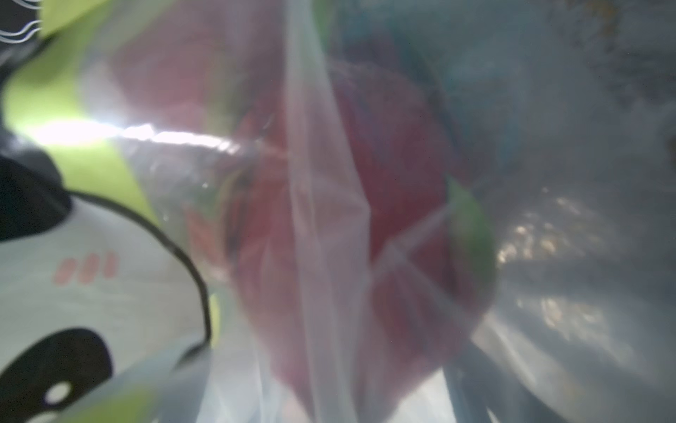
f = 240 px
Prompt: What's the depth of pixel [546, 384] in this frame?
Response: 8.8cm

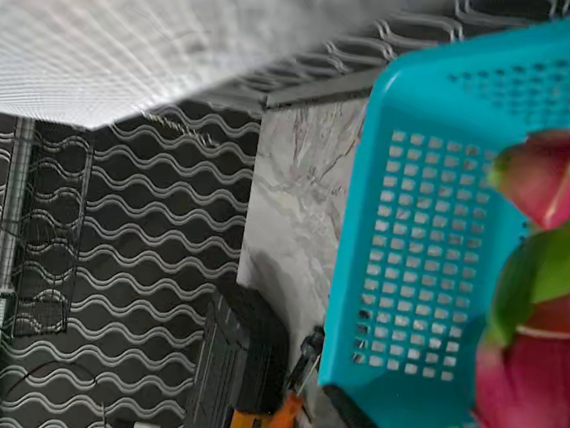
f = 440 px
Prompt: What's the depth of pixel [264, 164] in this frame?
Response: 73.4cm

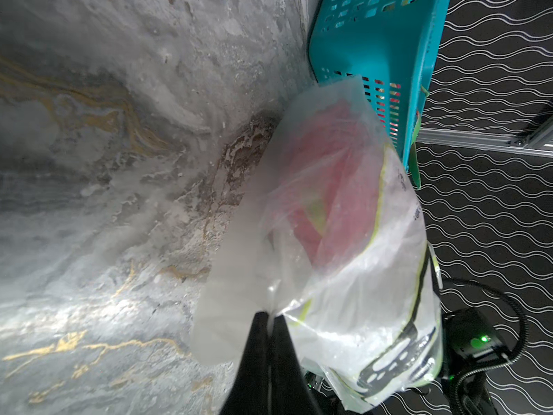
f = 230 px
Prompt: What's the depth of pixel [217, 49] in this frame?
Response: 13.6cm

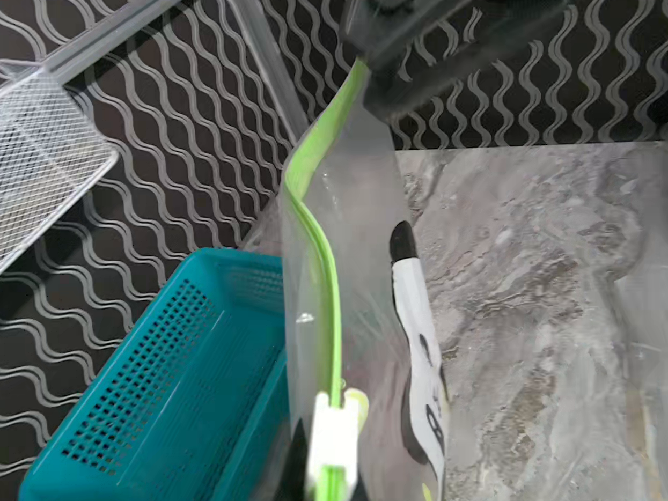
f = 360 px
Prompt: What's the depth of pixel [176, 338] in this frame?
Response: 56.4cm

